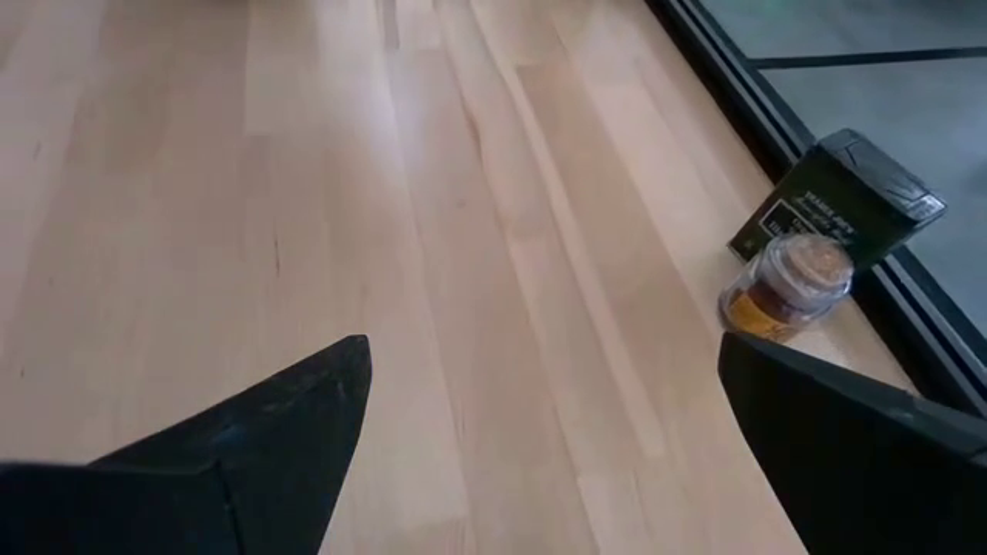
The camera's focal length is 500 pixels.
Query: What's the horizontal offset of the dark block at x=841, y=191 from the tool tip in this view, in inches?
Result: The TCP must translate sideways to align with the dark block at x=841, y=191, by 6.0in right.
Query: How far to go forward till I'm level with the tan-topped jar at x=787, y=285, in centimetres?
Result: The forward offset of the tan-topped jar at x=787, y=285 from the gripper's fingertips along the gripper's axis is 11.7cm.
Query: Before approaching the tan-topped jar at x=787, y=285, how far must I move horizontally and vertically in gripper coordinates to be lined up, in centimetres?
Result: In gripper coordinates, pointing the fingers straight at the tan-topped jar at x=787, y=285 calls for a shift of 12.5cm right and 2.8cm down.
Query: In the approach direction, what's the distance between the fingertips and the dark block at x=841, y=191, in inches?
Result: Only counting the approach direction, the dark block at x=841, y=191 is forward of the fingertip plane by 5.3in.
